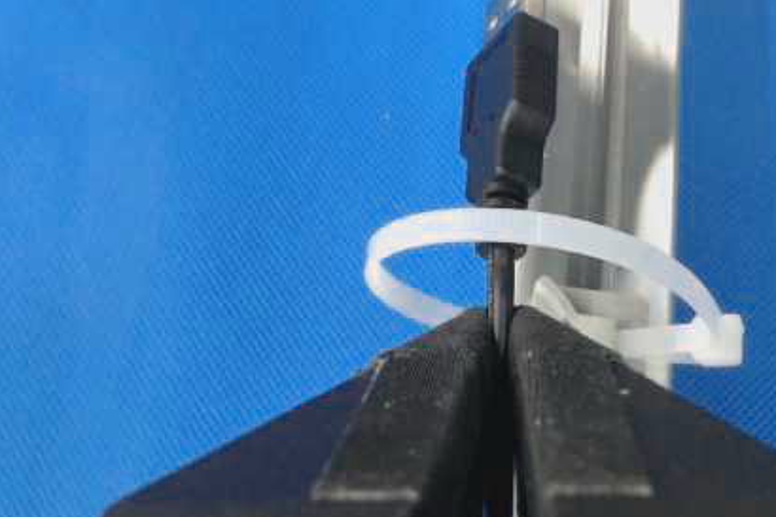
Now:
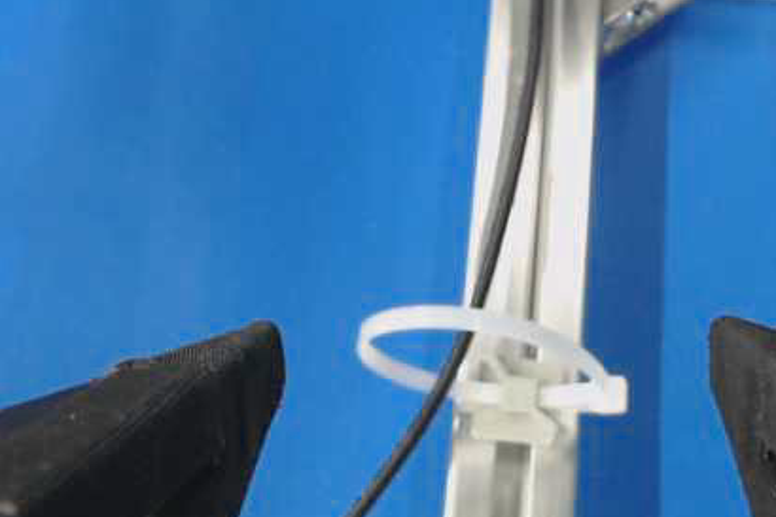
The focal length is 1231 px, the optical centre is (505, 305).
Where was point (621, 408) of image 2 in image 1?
[737, 358]
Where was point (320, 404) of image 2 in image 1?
[318, 349]
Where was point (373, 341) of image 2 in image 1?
[386, 262]
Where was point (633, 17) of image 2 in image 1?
out of view
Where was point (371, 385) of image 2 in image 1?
[385, 324]
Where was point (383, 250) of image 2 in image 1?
[399, 147]
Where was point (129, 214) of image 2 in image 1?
[66, 100]
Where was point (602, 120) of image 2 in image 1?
out of view
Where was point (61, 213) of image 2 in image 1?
out of view
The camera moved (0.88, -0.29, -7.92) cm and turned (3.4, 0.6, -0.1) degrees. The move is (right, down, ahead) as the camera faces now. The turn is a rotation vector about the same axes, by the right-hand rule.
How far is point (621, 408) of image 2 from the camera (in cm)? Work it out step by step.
Match in image 1: (737, 358)
Lens distortion: small
Without the rotation = (737, 358) rotated by (-3.4, -0.6, 0.1) degrees = (724, 432)
Parallax in x = 724 - 621 = 103 px
Pixels from centre = 724 - 505 = 219 px
Depth = (focal length · move right - pixels from centre · move ahead) / parallax = (1231 · 0.88 - 219 · (-7.92)) / 103 = (1083.28 - (-1734.48)) / 103 = 2817.76 / 103 = 27.4 cm
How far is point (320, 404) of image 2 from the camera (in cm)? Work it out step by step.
Match in image 1: (318, 349)
Lens distortion: small
Without the rotation = (318, 349) rotated by (-3.4, -0.6, 0.1) degrees = (304, 422)
Parallax in y = 422 - 404 = 18 px
Pixels from centre = 422 - 305 = 117 px
Depth = (focal length · move down - pixels from centre · move ahead) / parallax = (1231 · (-0.29) - 117 · (-7.92)) / 18 = (-356.99 - (-926.64)) / 18 = 569.65 / 18 = 31.6 cm
